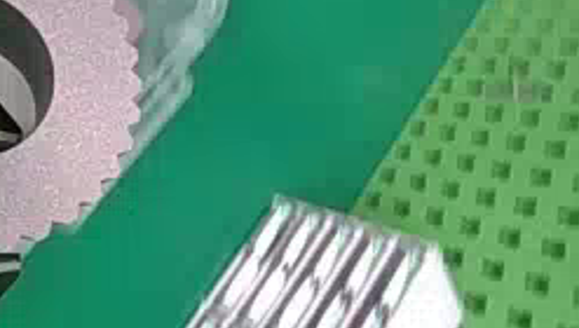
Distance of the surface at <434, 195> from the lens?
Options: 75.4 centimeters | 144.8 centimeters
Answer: 75.4 centimeters
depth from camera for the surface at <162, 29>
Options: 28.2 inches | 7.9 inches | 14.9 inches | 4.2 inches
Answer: 14.9 inches
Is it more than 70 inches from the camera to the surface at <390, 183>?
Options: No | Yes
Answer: No
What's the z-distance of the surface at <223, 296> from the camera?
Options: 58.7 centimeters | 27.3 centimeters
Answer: 58.7 centimeters
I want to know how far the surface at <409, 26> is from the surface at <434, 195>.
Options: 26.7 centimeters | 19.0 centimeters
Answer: 26.7 centimeters
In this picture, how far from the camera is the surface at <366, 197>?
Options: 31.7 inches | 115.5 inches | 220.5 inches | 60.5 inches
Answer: 31.7 inches
